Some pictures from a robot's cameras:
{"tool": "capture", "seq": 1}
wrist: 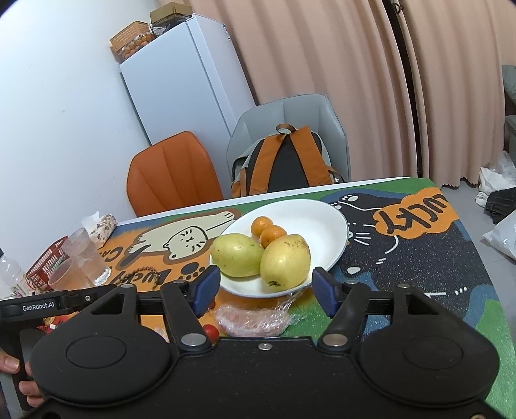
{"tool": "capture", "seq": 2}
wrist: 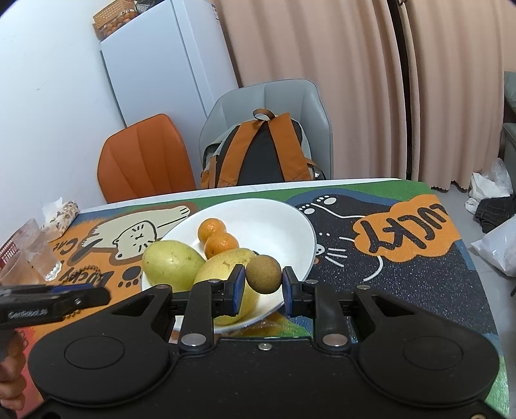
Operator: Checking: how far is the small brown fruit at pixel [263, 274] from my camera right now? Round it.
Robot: Maybe 13 centimeters.
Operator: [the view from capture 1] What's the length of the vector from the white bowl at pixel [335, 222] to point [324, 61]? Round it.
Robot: I get 128 centimeters.
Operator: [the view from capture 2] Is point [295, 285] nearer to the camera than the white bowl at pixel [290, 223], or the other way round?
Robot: It's point [295, 285].
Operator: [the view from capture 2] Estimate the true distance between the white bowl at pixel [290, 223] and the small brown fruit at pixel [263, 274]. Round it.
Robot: 16 centimeters or so.
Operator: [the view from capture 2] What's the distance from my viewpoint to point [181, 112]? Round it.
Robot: It's 101 centimeters away.
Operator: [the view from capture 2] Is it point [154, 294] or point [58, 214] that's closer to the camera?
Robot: I'd say point [154, 294].
